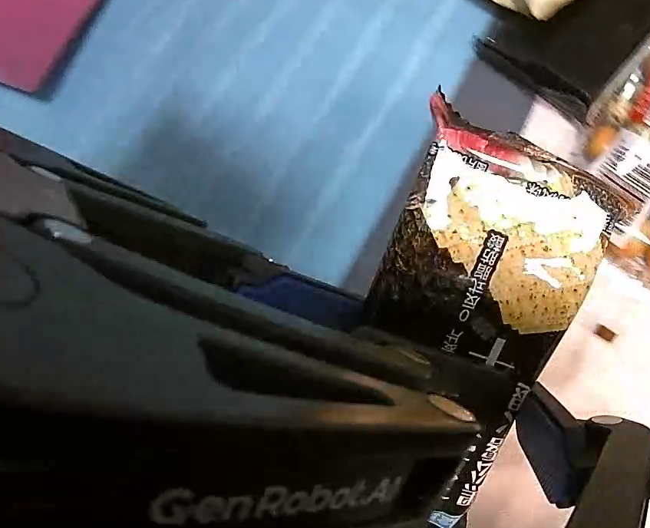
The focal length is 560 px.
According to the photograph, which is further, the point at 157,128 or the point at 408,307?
the point at 157,128

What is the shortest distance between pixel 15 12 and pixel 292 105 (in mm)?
131

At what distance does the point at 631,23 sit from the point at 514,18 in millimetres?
50

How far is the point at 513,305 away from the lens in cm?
10.0

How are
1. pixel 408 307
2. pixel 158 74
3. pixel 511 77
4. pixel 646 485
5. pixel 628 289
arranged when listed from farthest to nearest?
pixel 158 74, pixel 511 77, pixel 628 289, pixel 408 307, pixel 646 485

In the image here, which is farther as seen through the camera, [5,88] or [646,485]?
[5,88]

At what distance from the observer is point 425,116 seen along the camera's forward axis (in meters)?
0.21

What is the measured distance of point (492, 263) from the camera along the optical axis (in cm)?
9.9

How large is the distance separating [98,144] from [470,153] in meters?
0.19

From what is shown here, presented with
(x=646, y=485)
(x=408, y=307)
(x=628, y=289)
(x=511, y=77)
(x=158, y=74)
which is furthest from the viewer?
(x=158, y=74)

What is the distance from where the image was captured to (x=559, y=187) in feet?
0.32

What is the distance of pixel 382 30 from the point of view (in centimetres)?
22.7

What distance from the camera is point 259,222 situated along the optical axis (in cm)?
21.6

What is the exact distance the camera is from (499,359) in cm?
10.4

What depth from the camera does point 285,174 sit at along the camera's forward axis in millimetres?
218

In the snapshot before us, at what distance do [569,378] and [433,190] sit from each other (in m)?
0.12

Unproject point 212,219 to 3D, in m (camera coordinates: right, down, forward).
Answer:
(-0.044, -0.017, 0.221)

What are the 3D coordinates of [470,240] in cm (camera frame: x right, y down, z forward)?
(2.6, -0.4, 9.9)

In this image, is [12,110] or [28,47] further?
[12,110]

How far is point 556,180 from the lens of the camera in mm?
96

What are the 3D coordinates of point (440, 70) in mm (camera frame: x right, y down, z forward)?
(45, -78, 217)

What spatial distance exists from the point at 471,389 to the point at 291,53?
17.4cm

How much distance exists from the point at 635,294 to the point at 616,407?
41 mm
